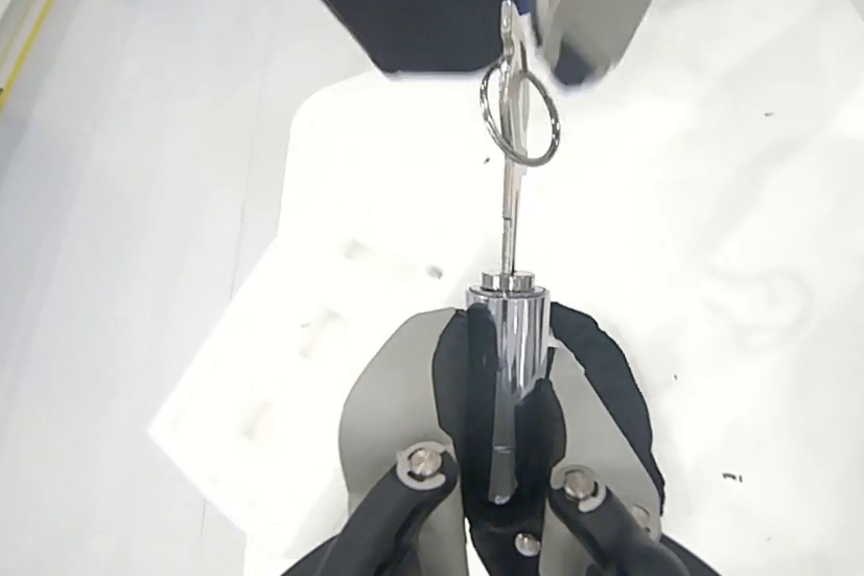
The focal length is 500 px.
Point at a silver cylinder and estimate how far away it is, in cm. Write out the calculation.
Position in the image: (517, 305)
Endpoints: (508, 277), (508, 500)
Apparent size = 500 - 277 = 223 px
True size ~ 5.0 cm
Distance from the camera = focal length * true size / apparent size = 500 * 5.0 / 223 = 11.2 cm
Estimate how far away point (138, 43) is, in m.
2.09
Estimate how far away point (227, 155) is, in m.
1.62
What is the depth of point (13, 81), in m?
2.43
